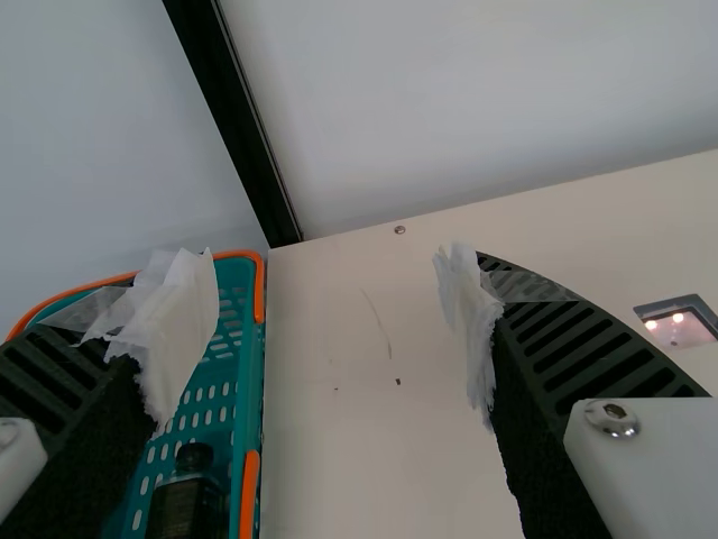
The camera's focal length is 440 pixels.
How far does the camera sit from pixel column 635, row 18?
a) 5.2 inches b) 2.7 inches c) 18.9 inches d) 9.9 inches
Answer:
c)
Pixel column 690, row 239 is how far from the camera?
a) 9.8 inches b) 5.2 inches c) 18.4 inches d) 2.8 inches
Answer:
c)
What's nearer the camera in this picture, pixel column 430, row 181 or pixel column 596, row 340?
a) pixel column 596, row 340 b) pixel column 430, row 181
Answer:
a)
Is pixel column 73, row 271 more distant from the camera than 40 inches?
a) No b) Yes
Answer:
a)
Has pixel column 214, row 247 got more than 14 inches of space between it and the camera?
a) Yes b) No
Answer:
a)
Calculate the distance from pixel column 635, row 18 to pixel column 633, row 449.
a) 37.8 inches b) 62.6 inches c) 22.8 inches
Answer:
c)
